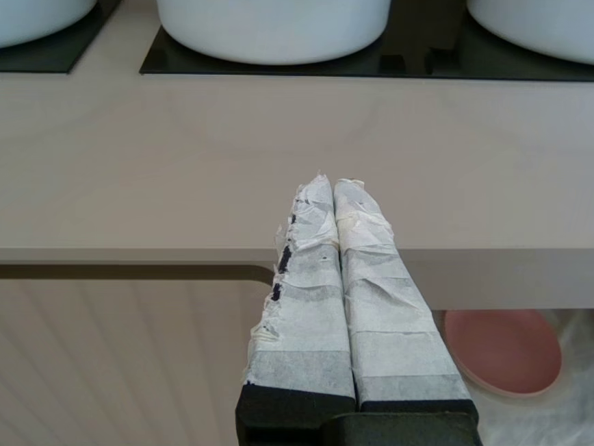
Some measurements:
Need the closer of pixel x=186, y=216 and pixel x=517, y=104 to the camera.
pixel x=186, y=216
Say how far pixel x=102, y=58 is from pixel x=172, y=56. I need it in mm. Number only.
85
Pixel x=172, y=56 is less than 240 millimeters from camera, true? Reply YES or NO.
NO
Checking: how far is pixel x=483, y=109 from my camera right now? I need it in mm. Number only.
488
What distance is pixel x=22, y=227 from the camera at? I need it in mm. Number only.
345
